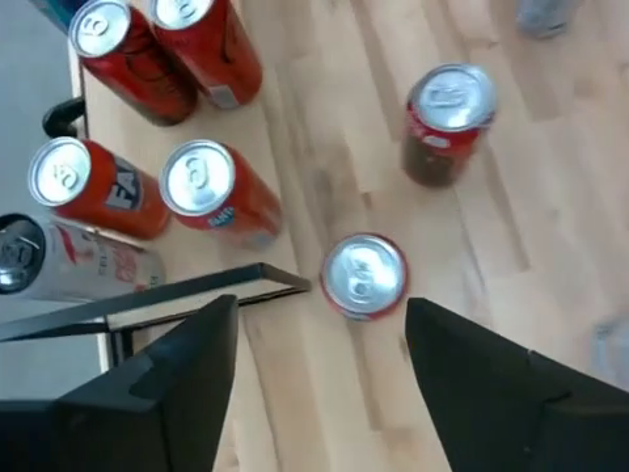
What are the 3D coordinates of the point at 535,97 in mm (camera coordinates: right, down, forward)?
(213, -134, 427)

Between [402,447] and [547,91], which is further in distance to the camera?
[547,91]

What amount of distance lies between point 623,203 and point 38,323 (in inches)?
19.01

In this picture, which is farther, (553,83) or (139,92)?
(553,83)

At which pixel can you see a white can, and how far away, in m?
(58, 260), 0.262 m

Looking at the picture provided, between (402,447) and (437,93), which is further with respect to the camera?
(402,447)

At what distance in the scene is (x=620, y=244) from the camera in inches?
15.37

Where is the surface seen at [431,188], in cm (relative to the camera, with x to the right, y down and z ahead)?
(11.4, -4.7, 42.5)

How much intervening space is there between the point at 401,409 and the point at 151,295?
0.255 m

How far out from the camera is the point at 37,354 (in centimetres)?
138.0

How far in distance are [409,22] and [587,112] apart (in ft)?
0.646

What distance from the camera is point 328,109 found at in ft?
1.504

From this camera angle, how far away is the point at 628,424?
0.157 feet

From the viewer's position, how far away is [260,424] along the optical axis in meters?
0.407

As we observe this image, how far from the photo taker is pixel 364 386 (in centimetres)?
39.9

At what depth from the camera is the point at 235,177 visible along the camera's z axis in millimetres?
277

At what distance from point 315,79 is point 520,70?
0.206 meters

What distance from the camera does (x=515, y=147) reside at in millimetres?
420
